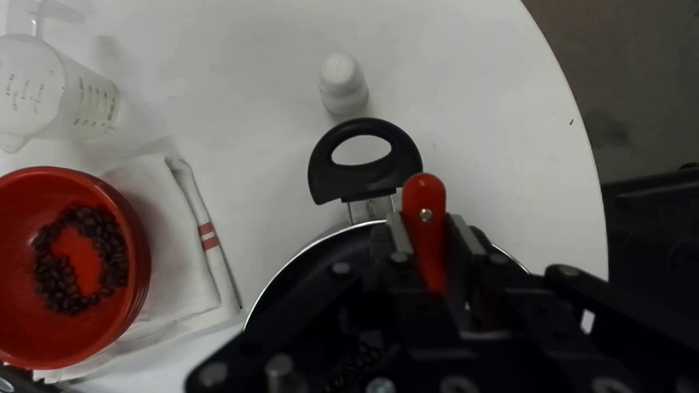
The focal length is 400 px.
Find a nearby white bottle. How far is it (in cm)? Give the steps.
Location: (343, 87)
Endpoints: (320, 92), (364, 78)
Size in the image = √((364 − 320)² + (92 − 78)²) = 46 px
True size ≈ 4.0 cm
Depth = focal length × true size ÷ size in the image = 400 × 4.0 ÷ 46 = 34.8 cm
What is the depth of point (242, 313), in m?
0.397
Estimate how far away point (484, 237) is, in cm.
14.4
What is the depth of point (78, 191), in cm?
36.1
